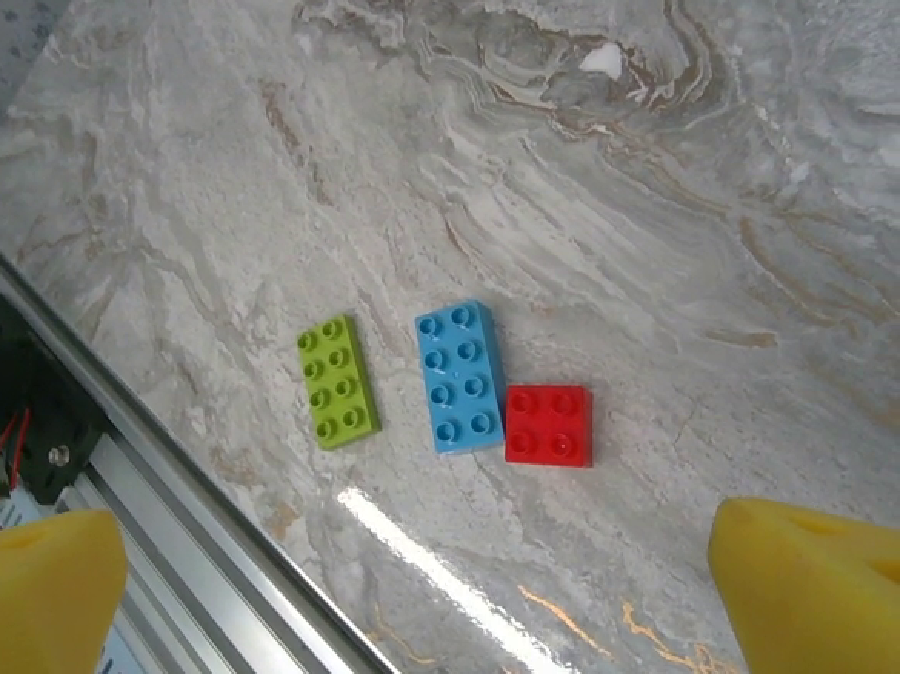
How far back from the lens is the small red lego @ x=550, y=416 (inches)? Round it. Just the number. 10
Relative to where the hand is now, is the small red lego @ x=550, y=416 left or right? right
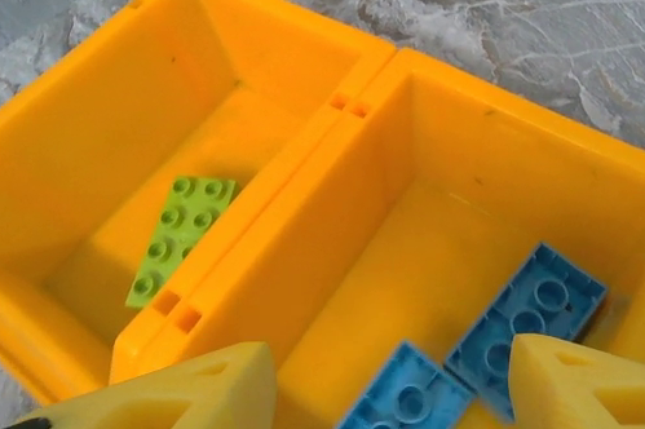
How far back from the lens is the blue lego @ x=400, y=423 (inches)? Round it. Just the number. 7
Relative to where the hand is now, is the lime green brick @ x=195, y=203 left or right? left
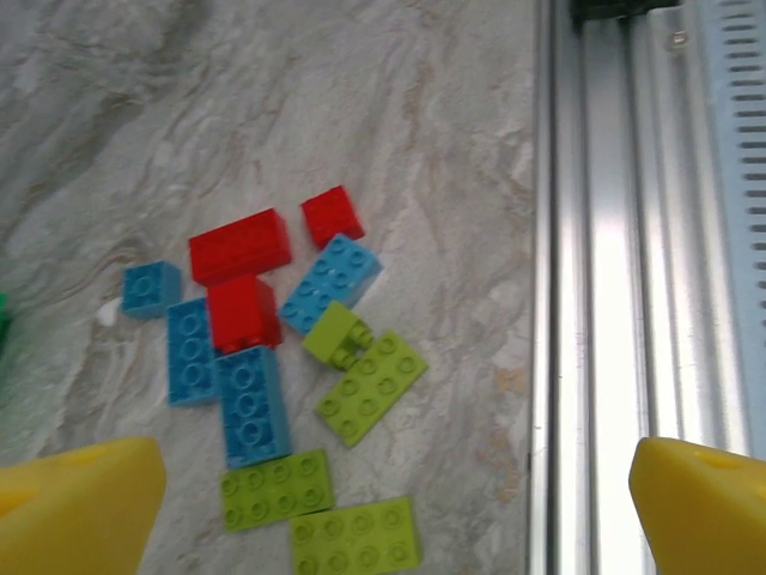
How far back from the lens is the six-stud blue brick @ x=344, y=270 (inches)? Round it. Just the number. 11
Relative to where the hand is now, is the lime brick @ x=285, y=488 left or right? left
